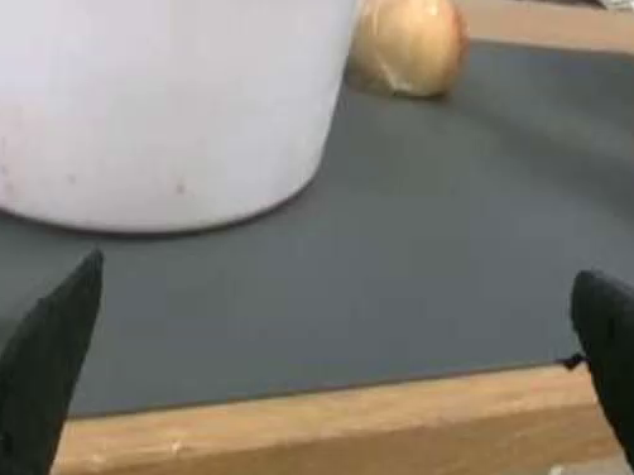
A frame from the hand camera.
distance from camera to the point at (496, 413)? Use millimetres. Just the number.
195
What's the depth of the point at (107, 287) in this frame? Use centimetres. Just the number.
20.5
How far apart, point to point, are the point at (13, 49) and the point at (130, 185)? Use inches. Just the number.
1.9
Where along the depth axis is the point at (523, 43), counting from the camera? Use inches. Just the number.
25.2
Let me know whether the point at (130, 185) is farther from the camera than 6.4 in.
Yep
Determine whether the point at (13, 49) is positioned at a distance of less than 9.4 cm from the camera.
Nope
